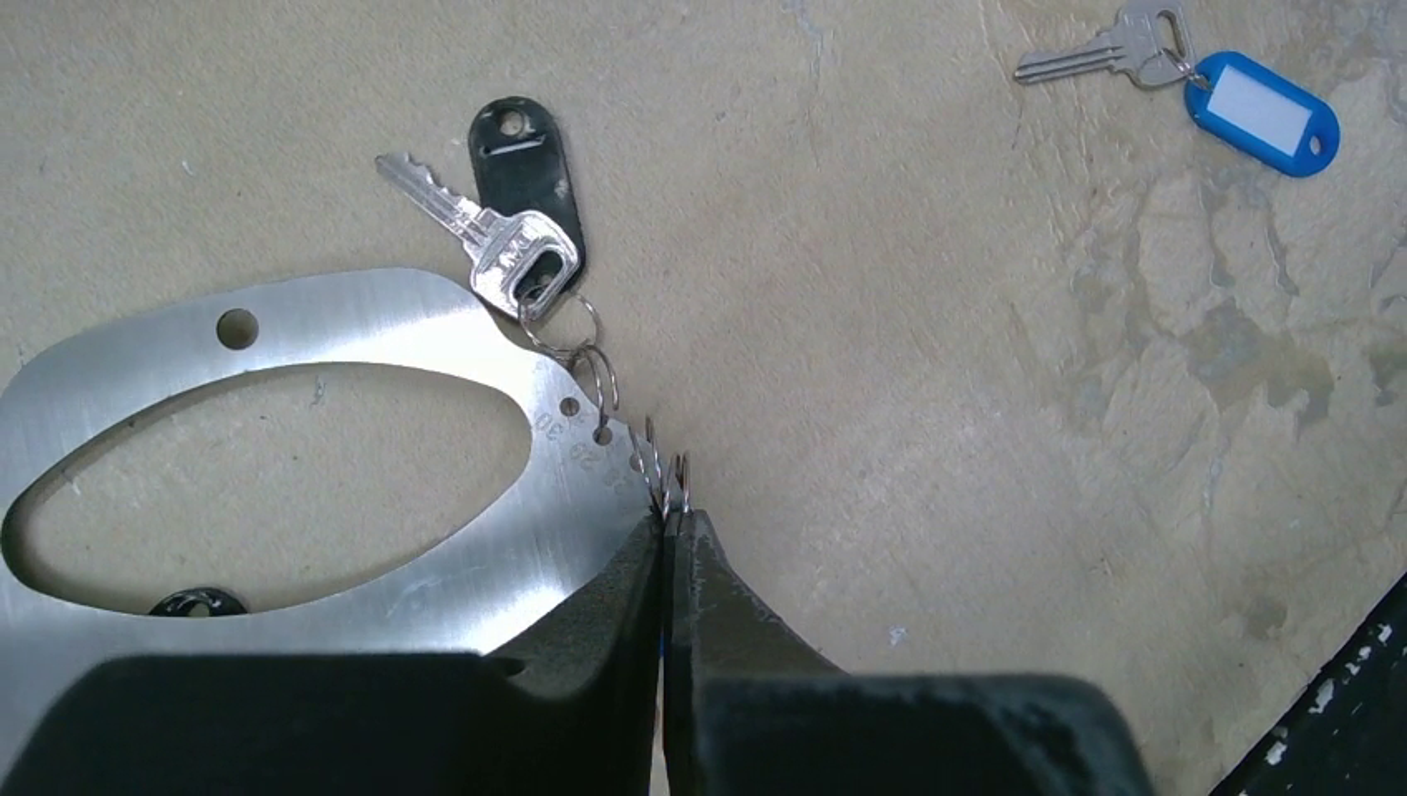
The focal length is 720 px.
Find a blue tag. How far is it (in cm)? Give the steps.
Location: (1253, 108)
Edges: (1243, 150), (1284, 80)
Apparent size = √((1284 - 1243)² + (150 - 80)²) = 81 px
True size ≈ 2.3 cm
Distance = focal length · true size / apparent size = 720 · 2.3 / 81 = 20.4 cm
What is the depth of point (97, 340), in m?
0.157
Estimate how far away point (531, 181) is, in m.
0.171
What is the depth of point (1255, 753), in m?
0.196
